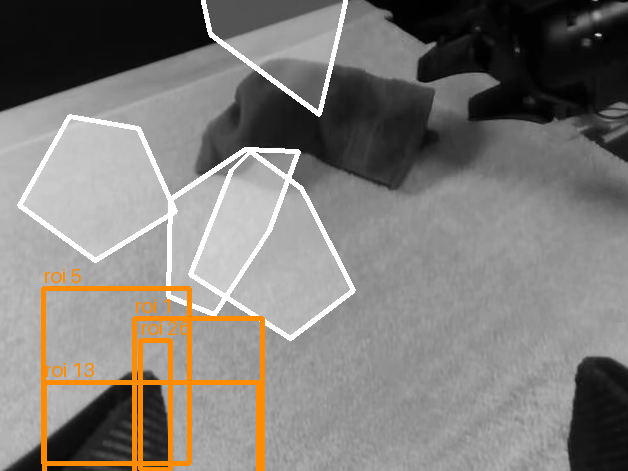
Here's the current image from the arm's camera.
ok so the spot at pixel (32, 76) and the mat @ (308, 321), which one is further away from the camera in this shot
The spot at pixel (32, 76).
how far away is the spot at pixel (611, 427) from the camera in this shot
0.087 m.
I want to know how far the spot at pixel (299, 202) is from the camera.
0.612 m.
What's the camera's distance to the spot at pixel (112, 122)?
0.664 m.
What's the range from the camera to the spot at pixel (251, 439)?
0.452 m.
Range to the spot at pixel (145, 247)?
0.559 m.
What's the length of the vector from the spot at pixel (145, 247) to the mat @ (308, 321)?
0.146 m.
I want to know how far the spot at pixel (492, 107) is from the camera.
0.577 m.
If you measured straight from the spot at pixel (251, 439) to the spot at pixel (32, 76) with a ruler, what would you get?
0.560 m.
